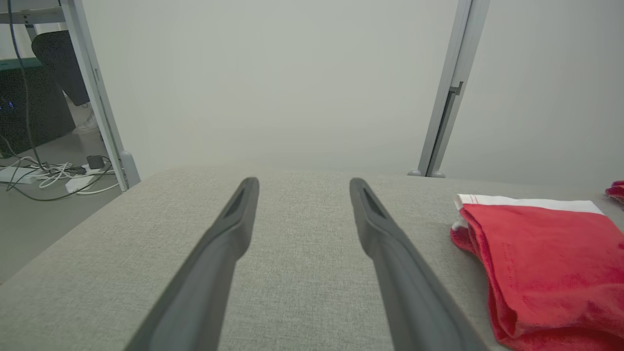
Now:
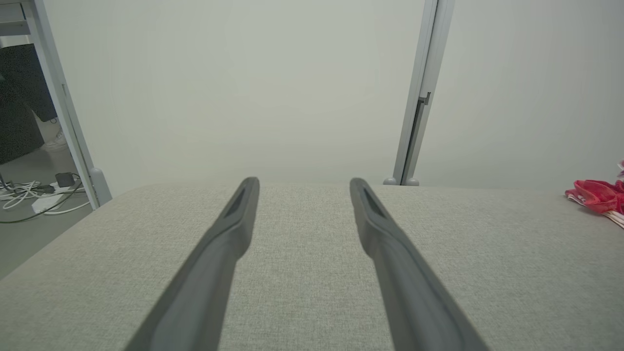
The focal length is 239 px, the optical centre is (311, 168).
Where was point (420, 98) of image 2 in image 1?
[451, 88]
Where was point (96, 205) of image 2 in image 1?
[125, 187]
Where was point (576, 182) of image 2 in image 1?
[616, 183]
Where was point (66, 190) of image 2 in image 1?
[97, 172]
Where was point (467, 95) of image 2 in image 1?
[502, 85]
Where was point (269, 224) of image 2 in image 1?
[297, 208]
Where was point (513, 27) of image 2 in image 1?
[555, 13]
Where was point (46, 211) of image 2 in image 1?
[78, 191]
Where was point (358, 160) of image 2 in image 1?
[382, 150]
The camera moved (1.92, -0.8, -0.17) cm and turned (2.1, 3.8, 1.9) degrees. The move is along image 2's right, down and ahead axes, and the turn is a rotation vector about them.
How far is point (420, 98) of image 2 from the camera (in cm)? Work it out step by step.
Match in image 1: (451, 88)
Lens distortion: small
Without the rotation = (451, 88) rotated by (-2.1, -3.8, -1.9) degrees = (427, 96)
Shift in x = 427 - 420 = 7 px, too small to triangulate
Depth by eye ≈ 66.4 cm
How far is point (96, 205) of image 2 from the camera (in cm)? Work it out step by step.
Match in image 1: (125, 187)
Lens distortion: small
Without the rotation = (125, 187) rotated by (-2.1, -3.8, -1.9) degrees = (98, 204)
Shift in x = 98 - 96 = 2 px, too small to triangulate
Depth by eye ≈ 93.2 cm
